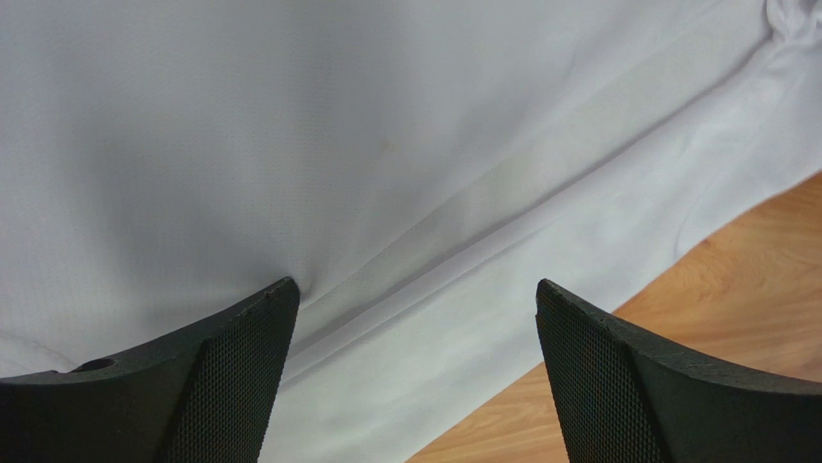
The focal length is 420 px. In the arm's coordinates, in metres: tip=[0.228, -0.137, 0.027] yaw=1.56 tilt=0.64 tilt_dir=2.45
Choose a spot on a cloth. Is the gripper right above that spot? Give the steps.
Cloth: at (385, 145)
Spot straight below the gripper: (391, 263)
Error right in the image ≈ -0.002 m
Error up in the image ≈ 0.048 m
Image right, in the arm's axes = (cos(yaw), sin(yaw)) = (cos(1.56), sin(1.56)) = (0.011, 1.000)
Image up, in the arm's axes = (-sin(yaw), cos(yaw)) = (-1.000, 0.011)
Move = error right · image right + error up · image up = -0.002 · (0.011, 1.000) + 0.048 · (-1.000, 0.011) = (-0.048, -0.001) m
Target = tip + move = (0.228, -0.137) + (-0.048, -0.001) = (0.180, -0.138) m
Length of the move = √((-0.048)² + (-0.001)²) = 0.048 m
Lined up (within 0.02 m)? 0.048 ≥ 0.02, so no
